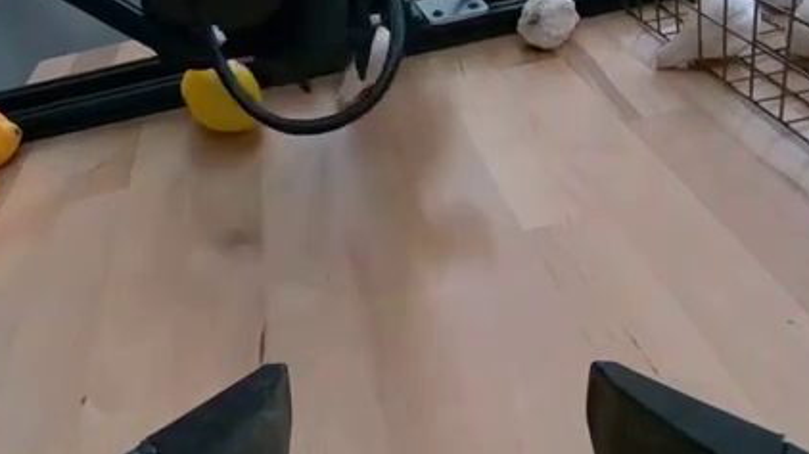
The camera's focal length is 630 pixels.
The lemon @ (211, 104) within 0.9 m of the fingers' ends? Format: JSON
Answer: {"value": true}
